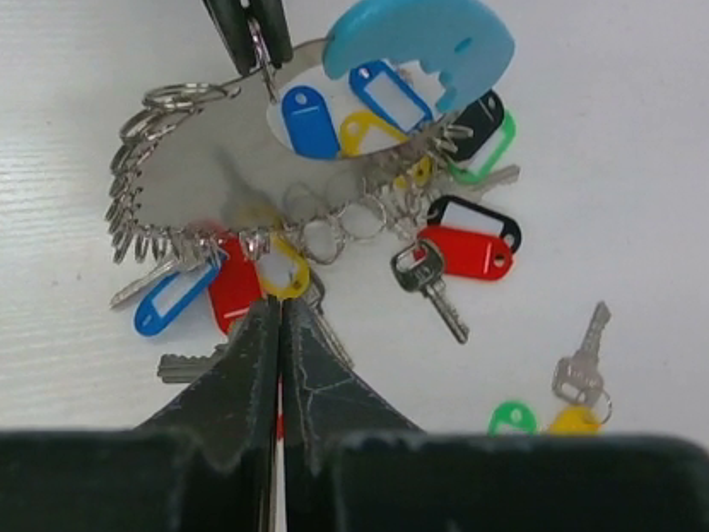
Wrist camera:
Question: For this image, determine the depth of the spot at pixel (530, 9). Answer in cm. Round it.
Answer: 35 cm

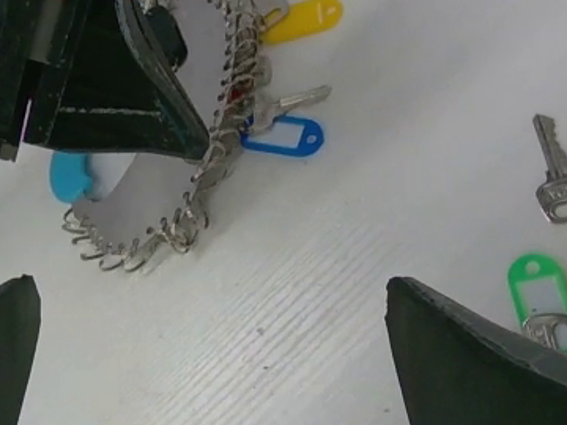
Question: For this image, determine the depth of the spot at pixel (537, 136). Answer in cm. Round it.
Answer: 29 cm

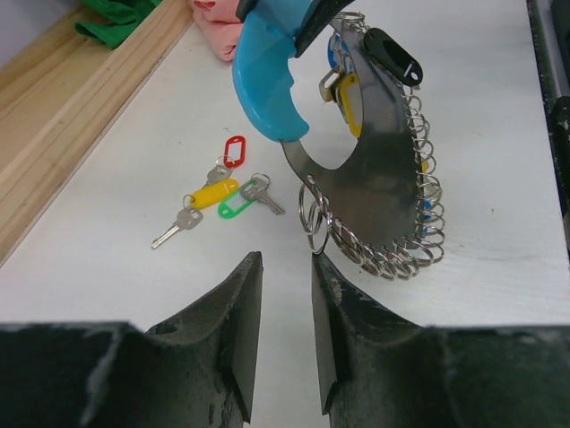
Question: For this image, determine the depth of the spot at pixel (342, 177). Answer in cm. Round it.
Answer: 15 cm

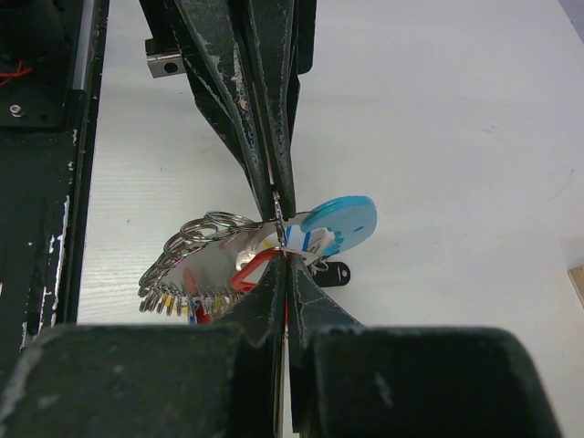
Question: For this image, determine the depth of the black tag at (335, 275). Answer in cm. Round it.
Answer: 32 cm

